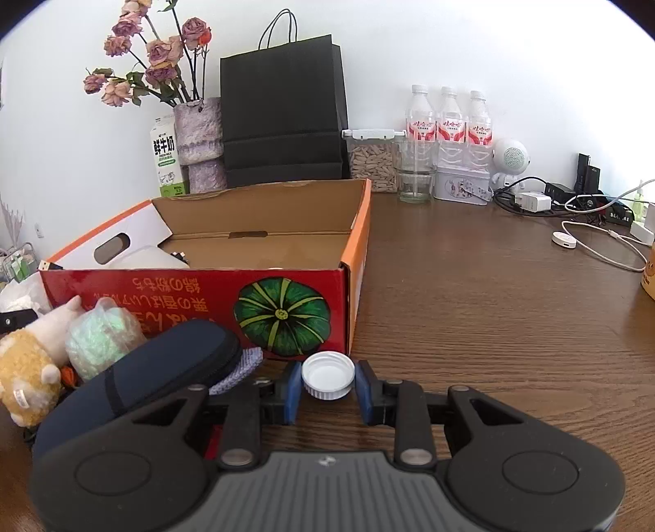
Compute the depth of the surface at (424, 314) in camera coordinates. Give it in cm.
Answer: 23.4
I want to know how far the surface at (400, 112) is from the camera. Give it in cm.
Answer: 55.3
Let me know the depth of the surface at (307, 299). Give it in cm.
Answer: 16.4
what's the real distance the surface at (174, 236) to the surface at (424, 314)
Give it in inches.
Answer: 14.9
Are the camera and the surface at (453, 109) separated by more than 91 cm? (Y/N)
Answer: N.
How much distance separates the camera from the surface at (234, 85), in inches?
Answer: 19.5
